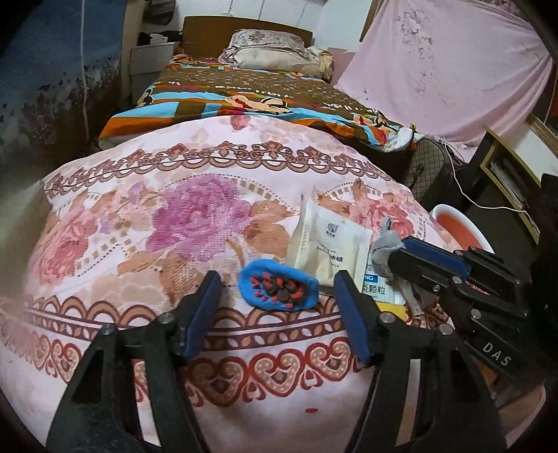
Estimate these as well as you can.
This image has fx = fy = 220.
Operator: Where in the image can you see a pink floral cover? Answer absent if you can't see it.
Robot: (157, 216)
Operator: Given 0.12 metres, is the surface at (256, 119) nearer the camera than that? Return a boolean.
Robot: False
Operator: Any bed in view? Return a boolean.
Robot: True
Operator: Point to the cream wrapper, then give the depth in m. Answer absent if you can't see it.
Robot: (328, 244), 0.141 metres
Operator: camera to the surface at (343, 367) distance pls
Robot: I'd estimate 0.097 metres.
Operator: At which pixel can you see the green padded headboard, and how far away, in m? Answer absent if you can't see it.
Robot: absent
